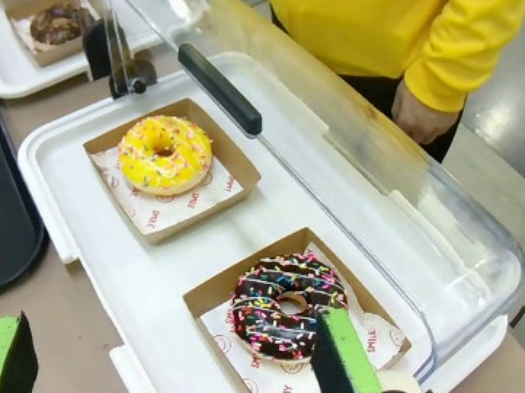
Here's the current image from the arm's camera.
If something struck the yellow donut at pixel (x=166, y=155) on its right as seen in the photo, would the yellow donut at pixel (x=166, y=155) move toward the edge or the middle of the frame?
the edge

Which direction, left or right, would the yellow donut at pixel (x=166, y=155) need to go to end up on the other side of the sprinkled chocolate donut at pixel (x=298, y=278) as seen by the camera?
right

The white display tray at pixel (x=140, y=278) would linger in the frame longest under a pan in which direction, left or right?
left

